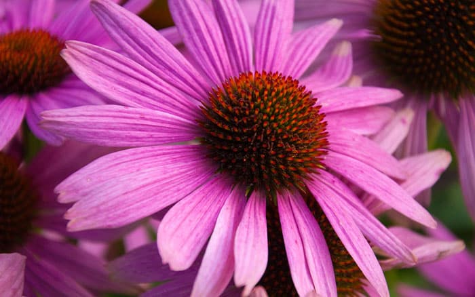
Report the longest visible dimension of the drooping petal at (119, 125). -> 4cm.
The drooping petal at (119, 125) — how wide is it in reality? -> 1cm.
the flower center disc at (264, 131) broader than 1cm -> Yes.
